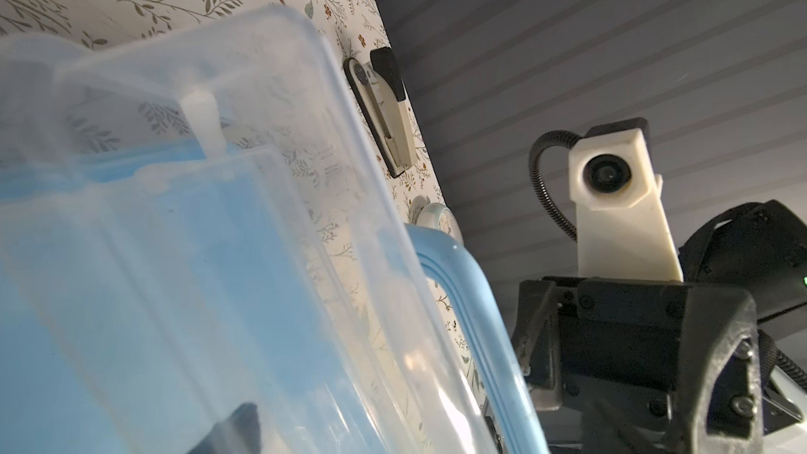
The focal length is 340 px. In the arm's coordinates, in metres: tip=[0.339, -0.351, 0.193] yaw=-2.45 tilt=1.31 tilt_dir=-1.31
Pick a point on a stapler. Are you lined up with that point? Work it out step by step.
Stapler: at (389, 116)
Where the gripper would land if lowered vertically: (123, 451)
Gap right in the image ≈ 0.138 m
Gap up in the image ≈ 0.360 m
Image right, in the arm's axes = (cos(yaw), sin(yaw)) = (cos(-2.45), sin(-2.45)) = (-0.770, -0.638)
Image up, in the arm's axes = (-sin(yaw), cos(yaw)) = (0.638, -0.770)
Move = gap right * image right + gap up * image up = 0.138 * (-0.770, -0.638) + 0.360 * (0.638, -0.770) = (0.123, -0.365) m
Target = tip + move = (0.339, -0.351) + (0.123, -0.365) = (0.462, -0.716) m
Length of the move = sqrt(0.123^2 + (-0.365)^2) = 0.385 m
Lined up (within 0.02 m)? 0.385 >= 0.02, so no
